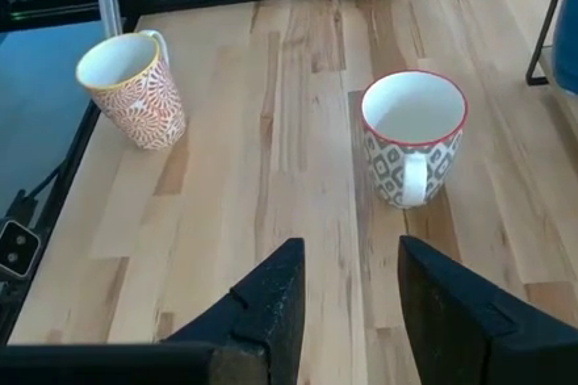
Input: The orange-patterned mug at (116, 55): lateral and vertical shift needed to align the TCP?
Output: 22.1 centimetres to the left and 2.3 centimetres up in the gripper frame.
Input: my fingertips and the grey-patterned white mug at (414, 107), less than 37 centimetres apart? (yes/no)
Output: Yes
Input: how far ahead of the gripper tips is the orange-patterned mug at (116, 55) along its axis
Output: 37.4 centimetres ahead.
